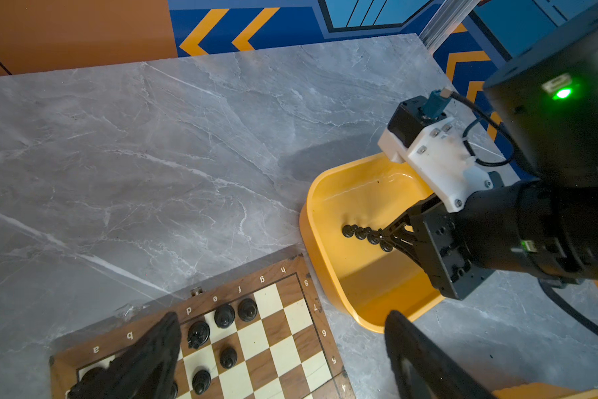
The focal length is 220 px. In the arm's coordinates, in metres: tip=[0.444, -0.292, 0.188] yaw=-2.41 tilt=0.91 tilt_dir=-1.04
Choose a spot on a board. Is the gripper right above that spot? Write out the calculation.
Board: at (288, 365)
Spot straight below the gripper: (245, 313)
Gap right in the picture ≈ 0.047 m
Gap up in the picture ≈ -0.045 m
Picture right, in the arm's axes = (cos(yaw), sin(yaw)) = (cos(-2.41), sin(-2.41)) = (-0.744, -0.668)
Picture up, in the arm's axes = (-sin(yaw), cos(yaw)) = (0.668, -0.744)
Move = gap right * picture right + gap up * picture up = 0.047 * (-0.744, -0.668) + (-0.045) * (0.668, -0.744) = (-0.065, 0.002) m
Goal = tip + move = (0.444, -0.292) + (-0.065, 0.002) = (0.379, -0.290) m
Length of the move = sqrt((-0.065)^2 + 0.002^2) = 0.065 m
Lined up (within 0.02 m)? 0.065 >= 0.02, so no
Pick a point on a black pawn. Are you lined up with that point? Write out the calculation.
Black pawn: at (248, 309)
Spot straight below the gripper: (245, 313)
Gap right in the picture ≈ 0.003 m
Gap up in the picture ≈ 0.002 m
Picture right, in the arm's axes = (cos(yaw), sin(yaw)) = (cos(-2.41), sin(-2.41)) = (-0.744, -0.668)
Picture up, in the arm's axes = (-sin(yaw), cos(yaw)) = (0.668, -0.744)
Move = gap right * picture right + gap up * picture up = 0.003 * (-0.744, -0.668) + 0.002 * (0.668, -0.744) = (-0.001, -0.003) m
Goal = tip + move = (0.444, -0.292) + (-0.001, -0.003) = (0.443, -0.295) m
Length of the move = sqrt((-0.001)^2 + (-0.003)^2) = 0.003 m
Lined up (within 0.02 m)? 0.003 < 0.02, so yes
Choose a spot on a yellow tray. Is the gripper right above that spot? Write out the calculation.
Yellow tray: at (373, 281)
Spot straight below the gripper: (245, 313)
Gap right in the picture ≈ 0.165 m
Gap up in the picture ≈ 0.031 m
Picture right, in the arm's axes = (cos(yaw), sin(yaw)) = (cos(-2.41), sin(-2.41)) = (-0.744, -0.668)
Picture up, in the arm's axes = (-sin(yaw), cos(yaw)) = (0.668, -0.744)
Move = gap right * picture right + gap up * picture up = 0.165 * (-0.744, -0.668) + 0.031 * (0.668, -0.744) = (-0.102, -0.133) m
Goal = tip + move = (0.444, -0.292) + (-0.102, -0.133) = (0.342, -0.425) m
Length of the move = sqrt((-0.102)^2 + (-0.133)^2) = 0.168 m
Lined up (within 0.02 m)? 0.168 >= 0.02, so no
